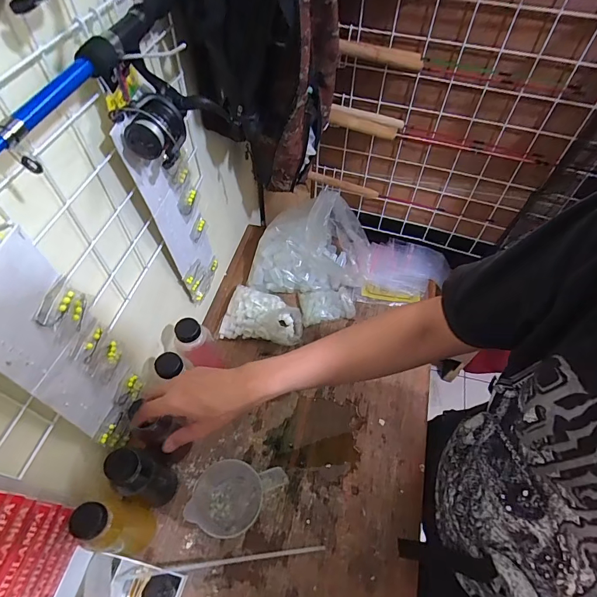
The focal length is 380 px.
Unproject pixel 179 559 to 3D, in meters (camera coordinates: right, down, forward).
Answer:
(-0.187, 0.409, 0.595)

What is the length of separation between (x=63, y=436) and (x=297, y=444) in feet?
1.28

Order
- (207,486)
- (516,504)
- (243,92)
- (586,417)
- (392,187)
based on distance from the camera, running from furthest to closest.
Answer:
(392,187) → (207,486) → (243,92) → (516,504) → (586,417)

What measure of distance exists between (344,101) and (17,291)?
65.4 centimetres

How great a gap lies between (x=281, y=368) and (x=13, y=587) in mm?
346

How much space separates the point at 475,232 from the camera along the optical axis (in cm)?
88.4

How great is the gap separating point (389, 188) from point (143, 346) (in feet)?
2.06

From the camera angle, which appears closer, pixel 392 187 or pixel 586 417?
pixel 586 417

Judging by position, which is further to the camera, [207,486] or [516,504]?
[207,486]

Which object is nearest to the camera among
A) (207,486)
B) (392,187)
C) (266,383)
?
(266,383)

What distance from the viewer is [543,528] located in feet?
0.98

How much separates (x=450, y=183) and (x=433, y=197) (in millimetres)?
53

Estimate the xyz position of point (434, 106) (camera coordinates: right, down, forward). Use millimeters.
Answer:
(253, -356, 703)

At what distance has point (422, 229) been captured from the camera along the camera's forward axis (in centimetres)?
93.2

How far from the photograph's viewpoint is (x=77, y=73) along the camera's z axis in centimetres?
32.4

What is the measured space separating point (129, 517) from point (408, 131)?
81.2cm

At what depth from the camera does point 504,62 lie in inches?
23.43

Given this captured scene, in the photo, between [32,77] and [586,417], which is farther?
[32,77]

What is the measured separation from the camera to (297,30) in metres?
0.49

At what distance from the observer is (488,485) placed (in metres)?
0.35

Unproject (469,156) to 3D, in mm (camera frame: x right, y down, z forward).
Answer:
(330, -274, 734)

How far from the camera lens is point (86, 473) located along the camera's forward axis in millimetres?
530

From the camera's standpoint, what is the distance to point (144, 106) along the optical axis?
0.42m
